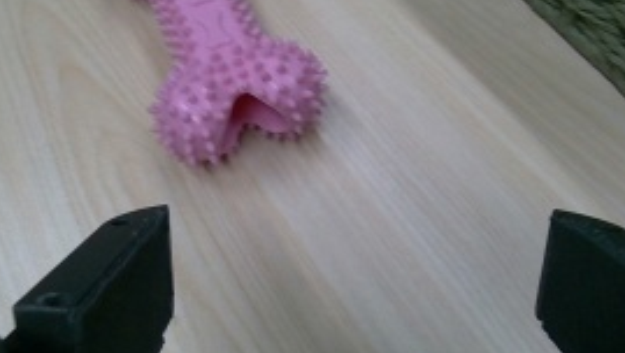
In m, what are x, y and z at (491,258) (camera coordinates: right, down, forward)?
(0.057, 0.027, 0.162)

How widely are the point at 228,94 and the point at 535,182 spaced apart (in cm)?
10.8

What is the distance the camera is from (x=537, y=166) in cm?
17.7

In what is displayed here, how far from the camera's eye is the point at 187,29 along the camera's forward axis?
0.169 meters

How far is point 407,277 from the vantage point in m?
0.160

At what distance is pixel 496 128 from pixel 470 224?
40 mm

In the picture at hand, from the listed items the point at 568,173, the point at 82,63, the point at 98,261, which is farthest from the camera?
the point at 82,63

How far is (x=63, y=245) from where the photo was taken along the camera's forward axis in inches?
6.49

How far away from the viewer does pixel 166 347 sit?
0.150m

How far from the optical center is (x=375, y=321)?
15.3 centimetres

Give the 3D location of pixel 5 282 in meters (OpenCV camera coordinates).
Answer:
(-0.099, 0.034, 0.159)

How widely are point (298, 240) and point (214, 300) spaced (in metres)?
0.033

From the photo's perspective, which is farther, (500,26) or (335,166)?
(500,26)

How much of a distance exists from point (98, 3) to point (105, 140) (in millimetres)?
69

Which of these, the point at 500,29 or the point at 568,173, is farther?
the point at 500,29

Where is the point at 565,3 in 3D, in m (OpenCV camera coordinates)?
(0.096, -0.066, 0.195)

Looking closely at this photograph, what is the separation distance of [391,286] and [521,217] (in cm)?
5.1

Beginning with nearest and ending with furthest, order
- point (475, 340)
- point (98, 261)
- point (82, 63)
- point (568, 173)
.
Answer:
point (98, 261), point (475, 340), point (568, 173), point (82, 63)

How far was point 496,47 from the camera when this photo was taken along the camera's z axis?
20.1 centimetres

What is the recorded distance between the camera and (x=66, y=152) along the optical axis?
7.12 inches

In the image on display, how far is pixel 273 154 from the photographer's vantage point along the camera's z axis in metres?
0.180

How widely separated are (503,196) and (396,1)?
0.094 metres
